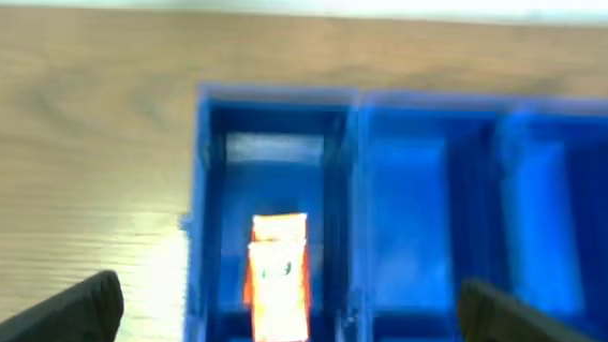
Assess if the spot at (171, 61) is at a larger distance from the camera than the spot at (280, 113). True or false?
true
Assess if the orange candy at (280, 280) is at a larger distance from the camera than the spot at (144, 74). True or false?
false
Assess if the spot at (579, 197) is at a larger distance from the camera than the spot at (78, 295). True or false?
true
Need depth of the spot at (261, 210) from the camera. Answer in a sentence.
I'd estimate 278 millimeters.
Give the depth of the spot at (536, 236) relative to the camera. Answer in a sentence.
The depth is 295 millimeters.
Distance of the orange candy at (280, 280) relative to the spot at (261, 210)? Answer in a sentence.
I get 71 millimeters.
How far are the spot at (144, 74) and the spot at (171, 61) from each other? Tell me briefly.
26 millimeters
